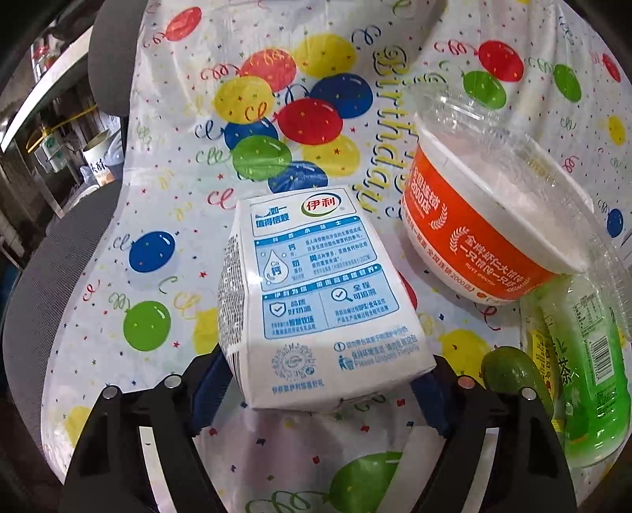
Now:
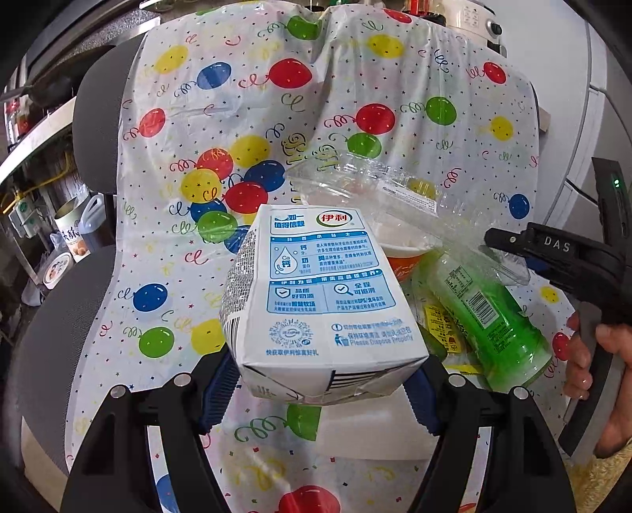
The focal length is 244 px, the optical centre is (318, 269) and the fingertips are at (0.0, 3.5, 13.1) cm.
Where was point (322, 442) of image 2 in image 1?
out of view
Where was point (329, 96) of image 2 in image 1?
[443, 15]
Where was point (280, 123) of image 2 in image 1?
[376, 26]
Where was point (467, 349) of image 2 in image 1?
[558, 396]
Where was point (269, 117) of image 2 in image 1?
[359, 15]
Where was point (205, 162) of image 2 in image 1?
[254, 67]
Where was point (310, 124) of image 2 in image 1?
[415, 41]
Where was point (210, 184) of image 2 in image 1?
[257, 97]
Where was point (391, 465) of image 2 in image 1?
out of view
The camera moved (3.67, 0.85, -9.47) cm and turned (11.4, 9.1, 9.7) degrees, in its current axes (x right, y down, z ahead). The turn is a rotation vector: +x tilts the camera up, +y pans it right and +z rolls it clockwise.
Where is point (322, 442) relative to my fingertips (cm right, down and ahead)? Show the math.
Same point in image 1: out of view, so can't triangulate
Depth by eye ≈ 13.9 cm
Right of the camera ≈ 0.3 cm
Down from the camera ≈ 12.2 cm
Offset = (right, down, depth) - fingertips = (0.3, 12.2, 13.9) - (0.0, 3.5, 13.1) = (0.3, 8.7, 0.8) cm
Would the fingertips close on that exact spot? no
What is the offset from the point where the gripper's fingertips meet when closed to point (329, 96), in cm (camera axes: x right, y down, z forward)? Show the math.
Same point in image 1: (443, 15)
Lens distortion: too large to triangulate
Depth by eye ≈ 23.8 cm
Right of the camera ≈ 1.2 cm
Down from the camera ≈ -20.6 cm
Offset = (right, down, depth) - fingertips = (1.2, -20.6, 23.8) - (0.0, 3.5, 13.1) = (1.2, -24.1, 10.7) cm
Would the fingertips close on that exact spot? no
